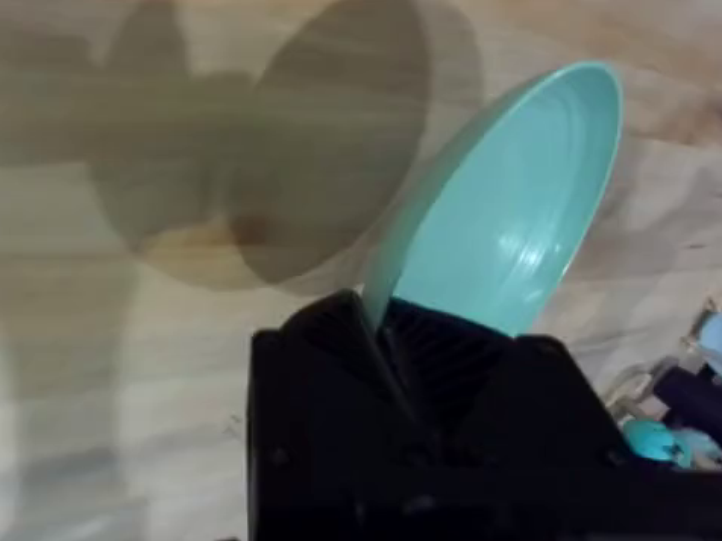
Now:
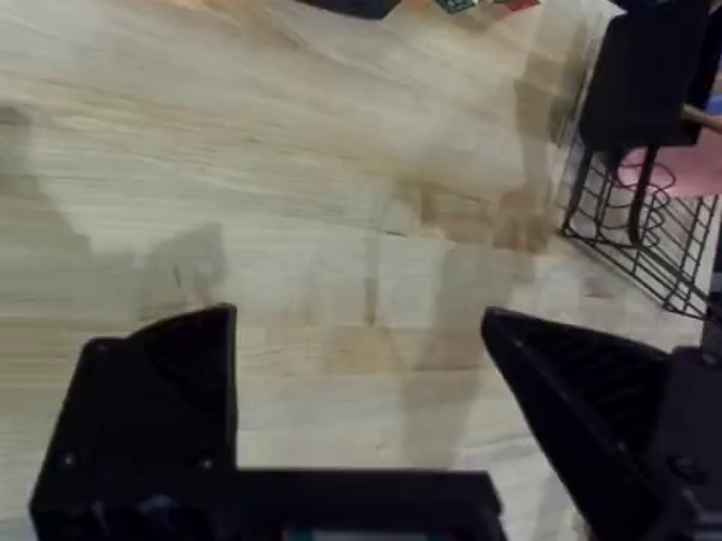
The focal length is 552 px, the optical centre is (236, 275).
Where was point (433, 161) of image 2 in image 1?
[624, 22]
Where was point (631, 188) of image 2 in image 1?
out of view
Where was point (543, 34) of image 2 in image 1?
out of view
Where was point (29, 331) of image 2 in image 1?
out of view
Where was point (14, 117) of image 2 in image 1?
out of view
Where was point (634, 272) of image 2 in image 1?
out of view
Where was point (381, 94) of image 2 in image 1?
out of view
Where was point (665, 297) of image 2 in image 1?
out of view
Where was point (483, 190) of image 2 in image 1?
[669, 70]
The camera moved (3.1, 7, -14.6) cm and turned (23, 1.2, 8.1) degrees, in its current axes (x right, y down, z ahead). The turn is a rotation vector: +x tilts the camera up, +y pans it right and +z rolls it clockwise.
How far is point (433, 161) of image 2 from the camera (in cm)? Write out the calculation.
In image 1: (624, 22)
Lens distortion: small
With the camera's turn undone = (624, 22) rotated by (-23, -1.2, -8.1) degrees = (547, 216)
Disparity in x = 547 - 433 = 114 px
Pixels from centre = 547 - 236 = 311 px
Depth = (focal length * move right - pixels from centre * move ahead) / disparity = (552 * 3.1 - 311 * (-14.6)) / 114 = (1711.2 - (-4540.6)) / 114 = 6251.8 / 114 = 54.8 cm
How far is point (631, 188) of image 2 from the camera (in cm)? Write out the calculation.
In image 1: out of view, so can't triangulate
Estimated depth: about 73.4 cm
